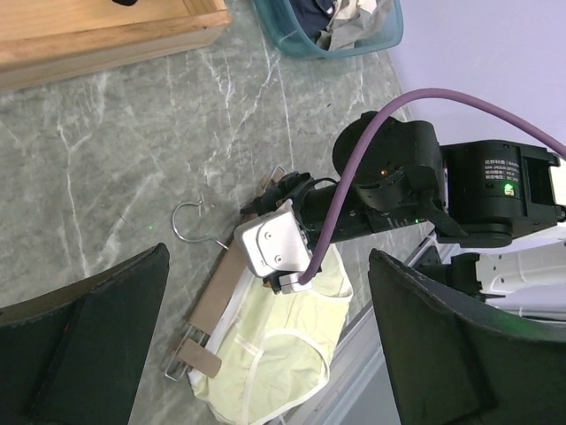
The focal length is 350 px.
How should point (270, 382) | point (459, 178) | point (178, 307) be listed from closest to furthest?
point (459, 178), point (178, 307), point (270, 382)

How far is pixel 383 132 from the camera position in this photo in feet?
0.81

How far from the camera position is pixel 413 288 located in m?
0.10

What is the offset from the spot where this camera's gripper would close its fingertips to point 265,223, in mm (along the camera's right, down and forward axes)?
(-6, -11, 114)

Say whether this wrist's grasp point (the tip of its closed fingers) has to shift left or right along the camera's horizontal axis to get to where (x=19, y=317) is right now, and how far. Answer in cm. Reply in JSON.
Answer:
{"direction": "left", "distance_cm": 5.0}

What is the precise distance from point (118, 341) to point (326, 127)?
0.53 metres

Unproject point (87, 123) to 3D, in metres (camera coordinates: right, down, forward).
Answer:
(-0.189, -0.089, 0.335)

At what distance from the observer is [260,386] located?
41.3 centimetres

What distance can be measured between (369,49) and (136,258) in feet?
1.97

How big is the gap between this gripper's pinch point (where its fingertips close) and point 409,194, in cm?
16.0

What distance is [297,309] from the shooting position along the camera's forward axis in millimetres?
469

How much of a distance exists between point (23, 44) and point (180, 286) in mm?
251

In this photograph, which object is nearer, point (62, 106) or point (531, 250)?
point (62, 106)

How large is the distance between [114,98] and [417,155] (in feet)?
0.99

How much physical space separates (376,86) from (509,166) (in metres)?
0.51

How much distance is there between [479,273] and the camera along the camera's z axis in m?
0.57

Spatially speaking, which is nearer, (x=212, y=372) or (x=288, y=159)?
(x=212, y=372)

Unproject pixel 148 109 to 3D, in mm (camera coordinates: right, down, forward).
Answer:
(-147, -116, 379)

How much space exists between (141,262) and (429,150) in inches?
7.77

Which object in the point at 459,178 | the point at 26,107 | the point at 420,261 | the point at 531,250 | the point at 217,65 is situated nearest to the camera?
the point at 459,178

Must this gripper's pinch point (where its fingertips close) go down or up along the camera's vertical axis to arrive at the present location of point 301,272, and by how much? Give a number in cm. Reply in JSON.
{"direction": "down", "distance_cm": 2.7}

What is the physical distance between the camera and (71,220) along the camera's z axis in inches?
12.29

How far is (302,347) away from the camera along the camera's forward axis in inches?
18.26

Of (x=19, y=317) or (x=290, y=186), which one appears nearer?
(x=19, y=317)

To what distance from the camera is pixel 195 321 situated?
36.3 cm

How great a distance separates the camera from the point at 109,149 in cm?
34.5

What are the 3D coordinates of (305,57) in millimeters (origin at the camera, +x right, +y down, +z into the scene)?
(39, -257, 566)
